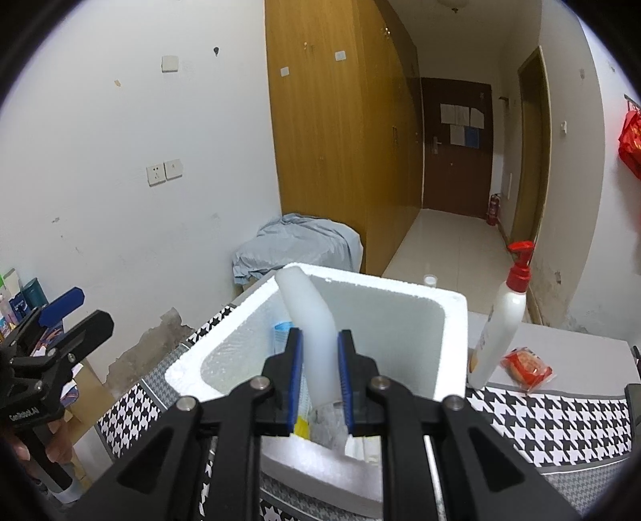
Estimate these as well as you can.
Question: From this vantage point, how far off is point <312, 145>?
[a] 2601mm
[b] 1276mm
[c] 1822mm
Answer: b

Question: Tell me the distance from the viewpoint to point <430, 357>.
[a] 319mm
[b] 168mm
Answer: b

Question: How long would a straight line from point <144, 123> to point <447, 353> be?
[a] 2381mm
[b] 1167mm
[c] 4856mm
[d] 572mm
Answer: b

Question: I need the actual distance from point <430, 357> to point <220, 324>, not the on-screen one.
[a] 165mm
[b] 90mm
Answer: a

